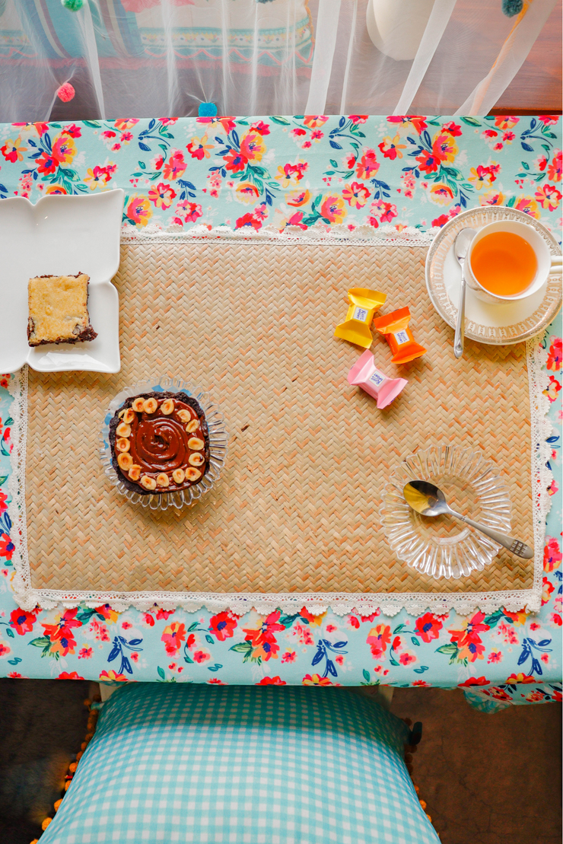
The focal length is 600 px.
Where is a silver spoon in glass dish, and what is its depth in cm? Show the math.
Position in the image: (440, 507)
Endpoints: (404, 487), (532, 555)
Size in pixels = √((532 − 404)² + (555 − 487)²) = 145 px
Real size ≈ 14.6 cm
Distance = focal length × real size / size in pixels = 600 × 14.6 / 145 = 60.4 cm
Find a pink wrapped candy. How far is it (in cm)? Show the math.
Position in the image: (375, 380)
Endpoints: (354, 364), (396, 397)
Size in pixels = √((396 − 354)² + (397 − 364)²) = 53 px
Real size ≈ 5.5 cm
Distance = focal length × real size / size in pixels = 600 × 5.5 / 53 = 62.3 cm
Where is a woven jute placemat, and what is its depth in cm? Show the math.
Position in the image: (270, 424)
Endpoints: (25, 474), (527, 386)
Size in pixels = √((527 − 25)² + (474 − 386)²) = 510 px
Real size ≈ 53.0 cm
Distance = focal length × real size / size in pixels = 600 × 53.0 / 510 = 62.4 cm
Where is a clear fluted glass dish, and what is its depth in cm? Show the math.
Position in the image: (446, 531)
Endpoints: (421, 573), (472, 448)
Size in pixels = √((472 − 421)² + (573 − 448)²) = 135 px
Real size ≈ 13.8 cm
Distance = focal length × real size / size in pixels = 600 × 13.8 / 135 = 61.3 cm
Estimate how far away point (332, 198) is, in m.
0.654
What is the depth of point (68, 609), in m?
0.610
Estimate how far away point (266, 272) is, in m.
0.642
